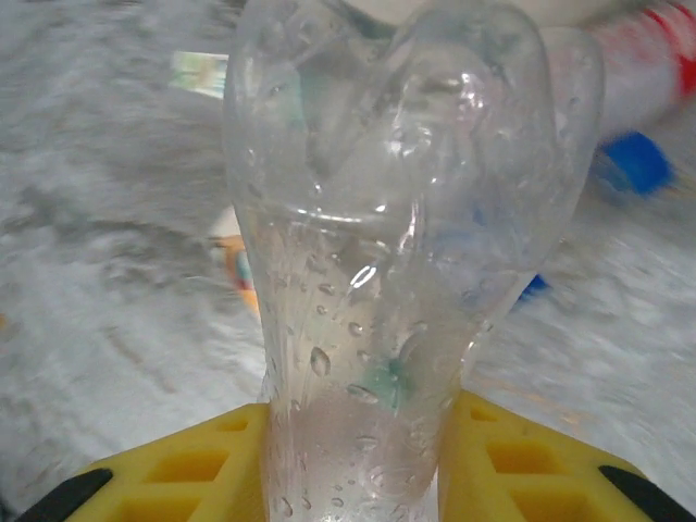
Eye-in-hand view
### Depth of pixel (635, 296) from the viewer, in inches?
8.8 inches

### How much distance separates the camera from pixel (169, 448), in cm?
7.0 centimetres

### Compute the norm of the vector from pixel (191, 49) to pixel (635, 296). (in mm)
413 millimetres

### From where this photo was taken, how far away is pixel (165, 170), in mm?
408 millimetres

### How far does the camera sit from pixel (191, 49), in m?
0.400 metres

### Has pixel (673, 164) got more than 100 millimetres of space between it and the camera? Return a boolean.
true

